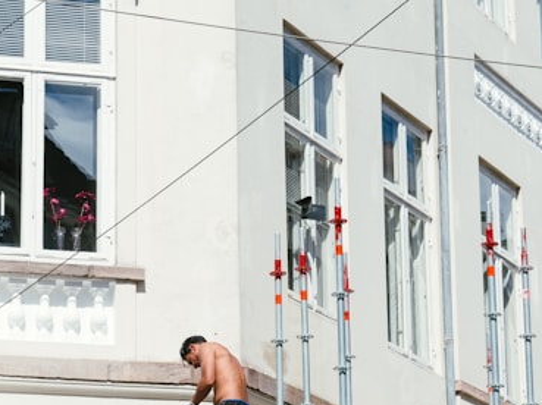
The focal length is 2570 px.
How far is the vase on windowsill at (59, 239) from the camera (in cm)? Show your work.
Endpoints: (60, 225), (58, 249)
True size ~ 21.3 cm
Apparent size = sqrt((60 - 58)**2 + (249 - 225)**2) = 24 px
Depth = focal length * true size / apparent size = 2570 * 21.3 / 24 = 2280.9 cm
